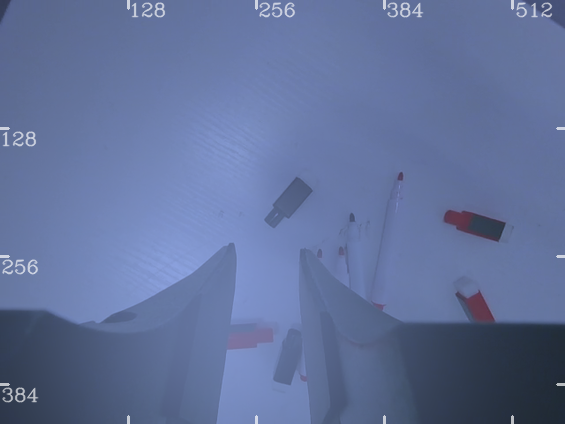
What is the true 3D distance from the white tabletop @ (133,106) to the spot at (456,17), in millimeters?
202mm

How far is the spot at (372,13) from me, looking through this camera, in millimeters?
204mm

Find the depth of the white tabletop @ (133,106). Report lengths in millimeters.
208mm

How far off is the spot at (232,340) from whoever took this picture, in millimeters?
216mm

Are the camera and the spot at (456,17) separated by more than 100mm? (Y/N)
Y

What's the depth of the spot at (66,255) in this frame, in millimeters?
220mm

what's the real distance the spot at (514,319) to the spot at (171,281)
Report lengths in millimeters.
230mm

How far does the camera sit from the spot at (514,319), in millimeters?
230mm

